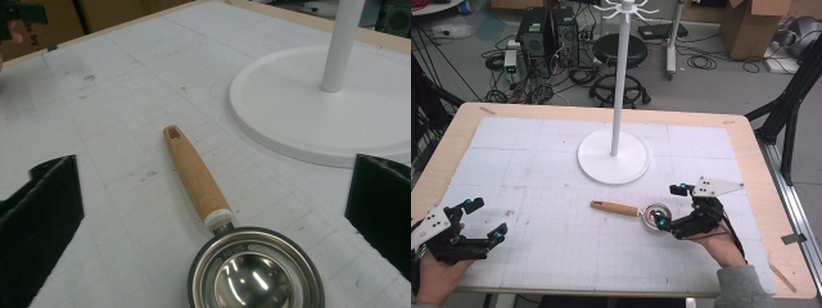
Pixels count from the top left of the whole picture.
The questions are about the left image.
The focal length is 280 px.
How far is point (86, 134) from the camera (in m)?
0.307
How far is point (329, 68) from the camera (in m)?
0.270
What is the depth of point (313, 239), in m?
0.181
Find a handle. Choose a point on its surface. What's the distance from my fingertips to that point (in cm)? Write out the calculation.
Where the fingertips would meet: pixel (205, 169), depth ≈ 11.2 cm
Handle: pixel (195, 176), depth ≈ 21.1 cm
Ahead = object depth − fingertip depth = 21.1 − 11.2 = 9.9 cm
Right of the fingertips ≈ 0.0 cm
Down from the fingertips ≈ 1.1 cm
Total distance = √(ahead² + right² + down²) = √(9.9² + 0.0² + 1.1²) = 10.0 cm
